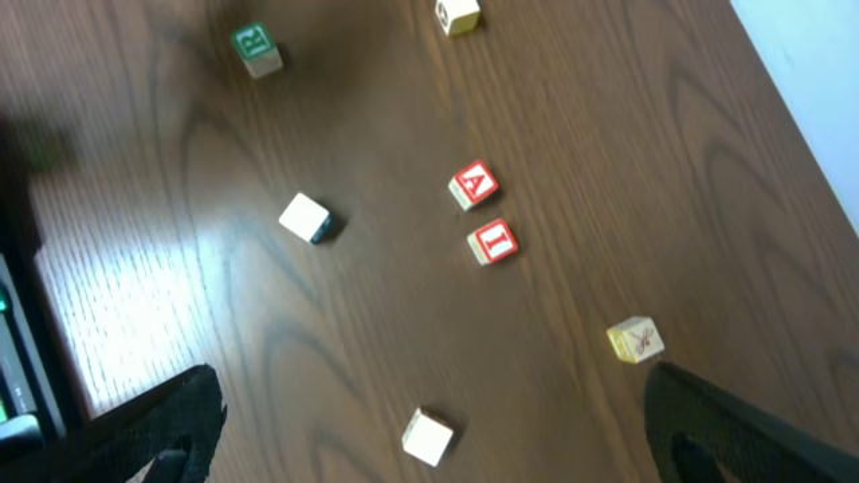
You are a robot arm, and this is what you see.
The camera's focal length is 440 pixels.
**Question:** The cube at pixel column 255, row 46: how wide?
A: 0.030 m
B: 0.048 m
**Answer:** A

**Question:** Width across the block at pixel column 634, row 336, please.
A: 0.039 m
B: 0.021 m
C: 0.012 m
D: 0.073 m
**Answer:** A

